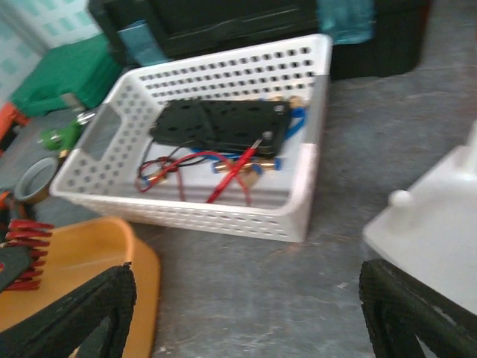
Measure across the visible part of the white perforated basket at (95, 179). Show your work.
True size ≈ 20.7 cm
Opposite edges: (177, 227), (199, 57)
Apparent size = √((199 − 177)² + (227 − 57)²) = 171 px
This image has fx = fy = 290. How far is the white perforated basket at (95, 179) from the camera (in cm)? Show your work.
Distance from the camera = focal length × true size / apparent size = 290 × 20.7 / 171 = 35.1 cm
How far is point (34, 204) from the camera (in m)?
0.474
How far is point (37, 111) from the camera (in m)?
0.636
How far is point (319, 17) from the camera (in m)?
0.281
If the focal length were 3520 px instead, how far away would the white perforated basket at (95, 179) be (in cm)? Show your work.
Distance from the camera = focal length × true size / apparent size = 3520 × 20.7 / 171 = 426.1 cm
